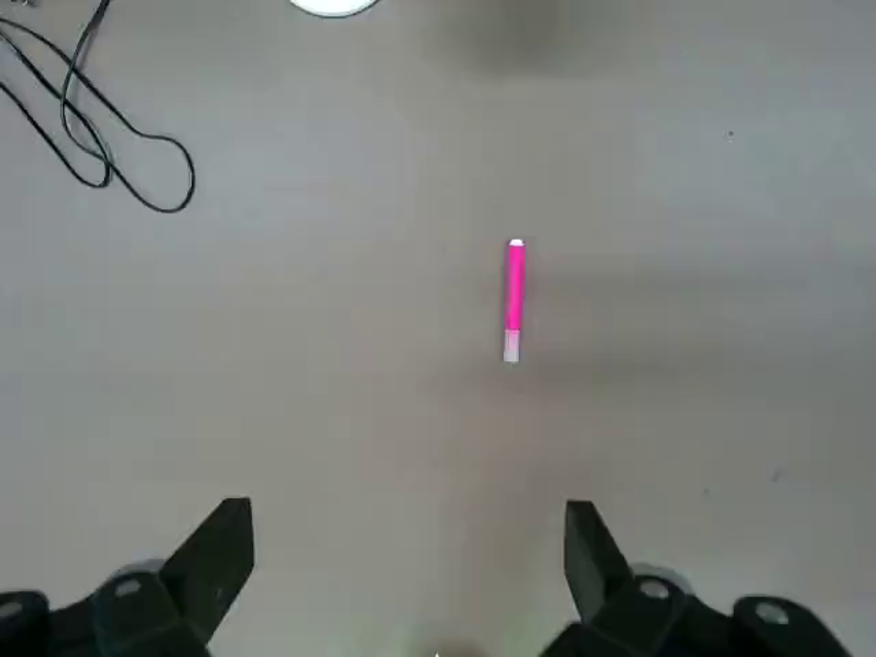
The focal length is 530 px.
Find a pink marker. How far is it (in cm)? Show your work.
Pixel: (515, 247)
Edges: (512, 362), (516, 240)
Apparent size = √((516 − 512)² + (362 − 240)²) = 122 px
Physical size ≈ 13.1 cm
Distance from the camera = focal length × physical size / apparent size = 530 × 13.1 / 122 = 56.9 cm
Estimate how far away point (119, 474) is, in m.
0.623
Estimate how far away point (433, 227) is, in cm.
56.5
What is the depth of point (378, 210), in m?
0.561
